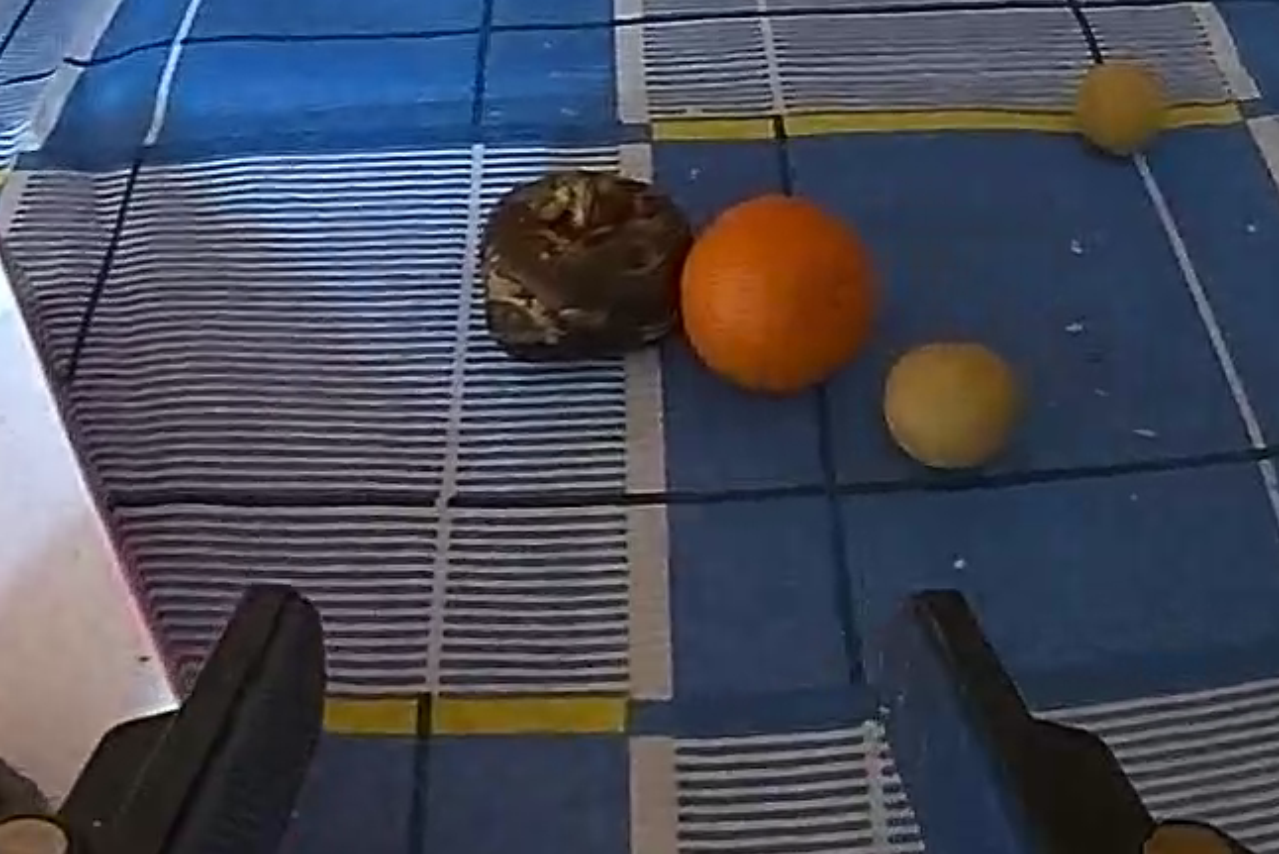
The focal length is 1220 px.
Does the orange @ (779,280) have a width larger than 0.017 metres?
Yep.

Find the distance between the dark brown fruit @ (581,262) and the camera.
About 0.255 metres.

